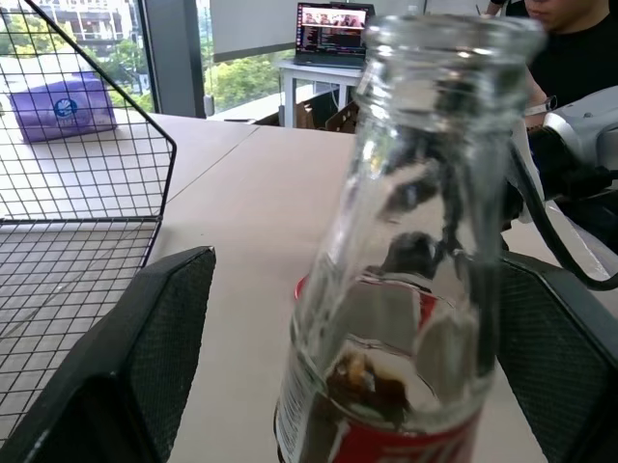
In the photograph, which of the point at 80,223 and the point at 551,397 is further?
the point at 80,223

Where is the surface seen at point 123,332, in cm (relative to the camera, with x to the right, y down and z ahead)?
(-3.0, 1.6, 6.0)

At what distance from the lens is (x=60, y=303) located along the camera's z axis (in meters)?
0.235

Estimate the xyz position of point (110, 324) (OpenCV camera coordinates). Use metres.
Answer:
(-0.032, 0.015, 0.062)

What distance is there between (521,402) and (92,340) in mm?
78

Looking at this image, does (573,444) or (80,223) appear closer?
(573,444)

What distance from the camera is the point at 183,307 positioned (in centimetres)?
7.7

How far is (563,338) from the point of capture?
0.214 ft

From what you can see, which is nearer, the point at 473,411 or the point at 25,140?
the point at 473,411

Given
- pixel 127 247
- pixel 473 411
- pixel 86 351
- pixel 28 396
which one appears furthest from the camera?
pixel 127 247

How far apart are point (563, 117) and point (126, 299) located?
0.281 metres

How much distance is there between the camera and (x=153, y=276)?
7.3 centimetres

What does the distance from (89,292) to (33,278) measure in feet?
0.151

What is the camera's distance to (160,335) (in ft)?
0.216

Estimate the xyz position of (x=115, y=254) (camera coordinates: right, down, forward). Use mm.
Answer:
(-142, 17, 279)

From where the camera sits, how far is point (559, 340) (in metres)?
0.066

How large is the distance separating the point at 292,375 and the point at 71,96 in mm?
540

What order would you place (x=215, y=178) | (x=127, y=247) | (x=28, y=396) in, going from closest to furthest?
(x=28, y=396)
(x=127, y=247)
(x=215, y=178)

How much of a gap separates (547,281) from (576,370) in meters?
0.017

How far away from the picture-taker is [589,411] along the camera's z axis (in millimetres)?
60

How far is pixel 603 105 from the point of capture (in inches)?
9.59

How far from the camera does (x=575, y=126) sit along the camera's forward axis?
0.240 metres

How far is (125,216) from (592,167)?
1.139 feet
